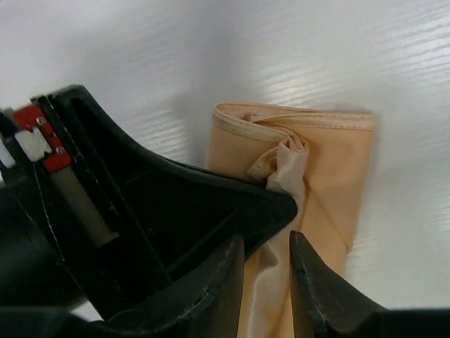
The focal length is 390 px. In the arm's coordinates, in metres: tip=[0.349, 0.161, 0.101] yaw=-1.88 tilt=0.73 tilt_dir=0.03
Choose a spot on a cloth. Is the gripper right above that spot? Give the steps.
Cloth: pixel (311, 154)
Spot straight below the gripper: (307, 201)
Error right in the image: about 0.005 m
Error up in the image: about 0.028 m
Image right, in the arm's axes = (cos(yaw), sin(yaw)) = (cos(-1.88), sin(-1.88)) = (-0.304, -0.953)
Image up, in the arm's axes = (-sin(yaw), cos(yaw)) = (0.953, -0.304)
Move = error right * image right + error up * image up = 0.005 * (-0.304, -0.953) + 0.028 * (0.953, -0.304) = (0.025, -0.013) m
Goal = tip + move = (0.349, 0.161) + (0.025, -0.013) = (0.374, 0.148) m
Distance to move = sqrt(0.025^2 + (-0.013)^2) = 0.028 m
Lined up (within 0.02 m)? 0.028 >= 0.02, so no
